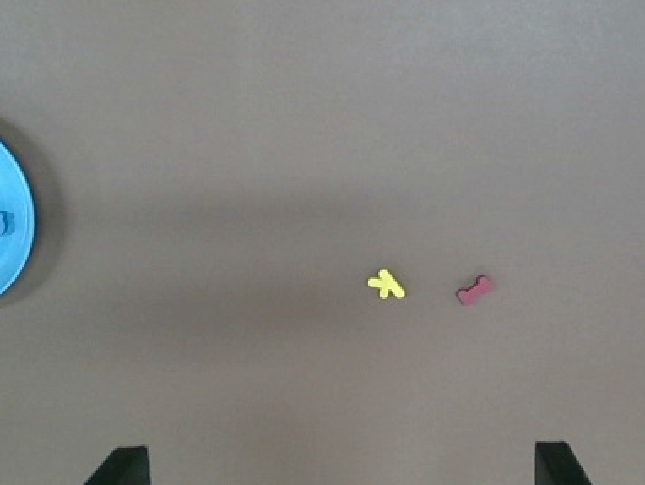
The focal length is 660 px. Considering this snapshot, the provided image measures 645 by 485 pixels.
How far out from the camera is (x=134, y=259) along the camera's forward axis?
25.69 inches

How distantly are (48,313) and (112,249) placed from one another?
0.096m

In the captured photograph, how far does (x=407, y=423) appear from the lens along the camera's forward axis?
2.173ft

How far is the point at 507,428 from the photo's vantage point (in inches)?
25.68

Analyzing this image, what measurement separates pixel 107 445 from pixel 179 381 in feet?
0.352

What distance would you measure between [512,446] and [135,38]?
538mm

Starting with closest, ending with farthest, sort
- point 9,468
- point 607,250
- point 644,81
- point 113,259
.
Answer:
point 644,81, point 607,250, point 113,259, point 9,468

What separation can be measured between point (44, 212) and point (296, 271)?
0.247m

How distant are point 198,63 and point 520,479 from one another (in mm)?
520

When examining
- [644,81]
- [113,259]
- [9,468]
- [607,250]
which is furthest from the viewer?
[9,468]

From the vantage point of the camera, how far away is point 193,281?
0.651 meters

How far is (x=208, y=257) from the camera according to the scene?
25.37 inches

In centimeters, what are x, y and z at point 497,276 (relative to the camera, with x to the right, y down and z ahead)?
(16.9, 3.3, 61.8)

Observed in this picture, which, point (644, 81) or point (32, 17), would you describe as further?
point (32, 17)

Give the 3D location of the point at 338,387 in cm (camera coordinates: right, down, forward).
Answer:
(1.7, 14.5, 66.1)

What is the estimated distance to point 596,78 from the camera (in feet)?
1.863

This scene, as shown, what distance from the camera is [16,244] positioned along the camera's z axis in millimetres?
643

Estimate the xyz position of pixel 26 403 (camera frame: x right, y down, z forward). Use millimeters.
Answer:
(-300, 163, 700)

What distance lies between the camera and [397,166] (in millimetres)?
605

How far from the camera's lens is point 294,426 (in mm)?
675

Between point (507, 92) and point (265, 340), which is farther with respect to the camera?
point (265, 340)

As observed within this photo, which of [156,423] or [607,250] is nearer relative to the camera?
[607,250]

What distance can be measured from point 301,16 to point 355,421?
39.7 centimetres
